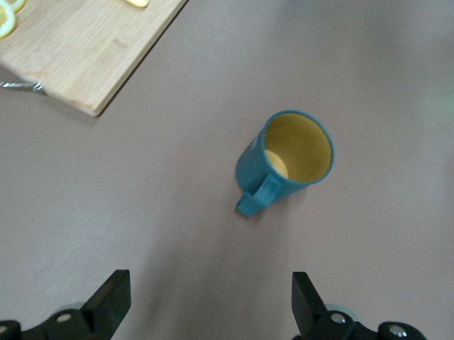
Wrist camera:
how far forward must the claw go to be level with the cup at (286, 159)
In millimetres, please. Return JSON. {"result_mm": 193}
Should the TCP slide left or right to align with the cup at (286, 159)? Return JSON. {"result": "right"}
